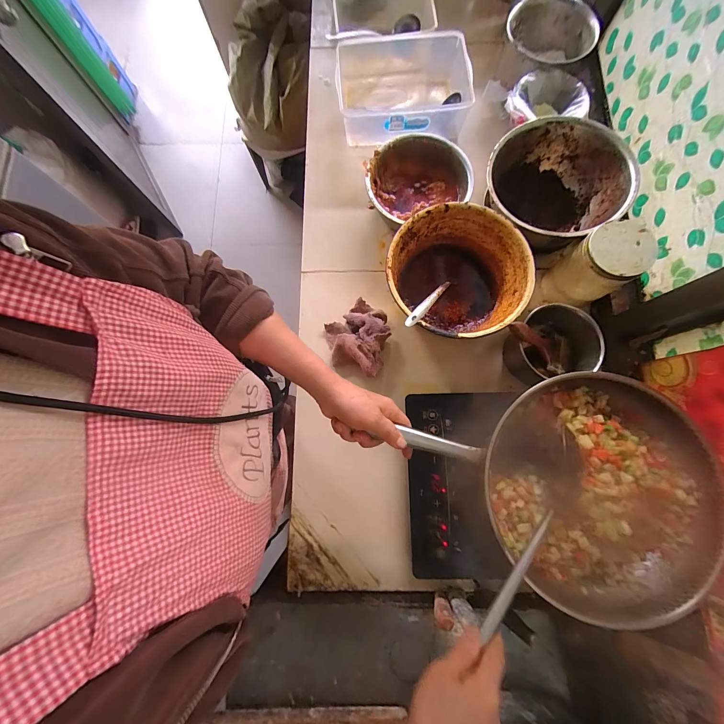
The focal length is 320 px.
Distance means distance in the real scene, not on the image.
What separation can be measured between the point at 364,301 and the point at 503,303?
0.266m

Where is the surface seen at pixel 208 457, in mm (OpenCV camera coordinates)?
(-137, 84, 282)

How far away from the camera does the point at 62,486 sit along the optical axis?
191 mm

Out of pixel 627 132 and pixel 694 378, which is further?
pixel 627 132

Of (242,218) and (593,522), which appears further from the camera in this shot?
(242,218)

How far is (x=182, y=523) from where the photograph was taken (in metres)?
0.246

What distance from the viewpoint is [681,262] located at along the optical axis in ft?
1.733

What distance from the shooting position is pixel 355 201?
0.720 m

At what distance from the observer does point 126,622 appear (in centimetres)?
19.7

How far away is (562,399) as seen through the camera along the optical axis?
50.8cm

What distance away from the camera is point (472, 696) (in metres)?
0.301

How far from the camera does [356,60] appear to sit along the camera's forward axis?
77.0cm

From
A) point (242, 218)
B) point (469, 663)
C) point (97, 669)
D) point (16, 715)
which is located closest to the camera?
point (16, 715)

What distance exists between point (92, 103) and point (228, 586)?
2.259 metres

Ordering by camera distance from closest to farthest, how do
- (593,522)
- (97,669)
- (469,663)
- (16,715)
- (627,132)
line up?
(16,715) < (97,669) < (469,663) < (593,522) < (627,132)

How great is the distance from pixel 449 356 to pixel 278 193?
153.1cm

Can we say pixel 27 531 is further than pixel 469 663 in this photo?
No

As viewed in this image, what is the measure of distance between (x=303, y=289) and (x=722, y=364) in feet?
2.275

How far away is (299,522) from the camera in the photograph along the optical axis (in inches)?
22.97

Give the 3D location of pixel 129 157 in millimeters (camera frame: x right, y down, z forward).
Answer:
(-1187, -1043, 1619)

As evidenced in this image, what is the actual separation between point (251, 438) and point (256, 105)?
145.0 centimetres

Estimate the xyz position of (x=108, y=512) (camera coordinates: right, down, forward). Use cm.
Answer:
(-16.7, 9.9, 20.9)

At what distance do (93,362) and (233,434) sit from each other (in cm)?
13.2
